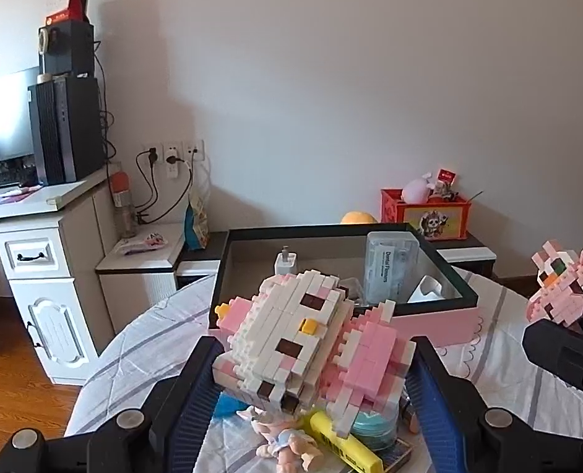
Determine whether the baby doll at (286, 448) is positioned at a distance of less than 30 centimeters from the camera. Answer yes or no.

yes

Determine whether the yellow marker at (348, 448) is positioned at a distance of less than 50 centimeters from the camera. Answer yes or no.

yes

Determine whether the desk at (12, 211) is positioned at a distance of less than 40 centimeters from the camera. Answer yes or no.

no

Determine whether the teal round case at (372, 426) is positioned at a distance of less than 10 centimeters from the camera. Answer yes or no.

no

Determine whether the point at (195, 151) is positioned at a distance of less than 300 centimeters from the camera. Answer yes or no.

yes

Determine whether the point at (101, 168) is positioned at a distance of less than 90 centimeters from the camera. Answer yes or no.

no

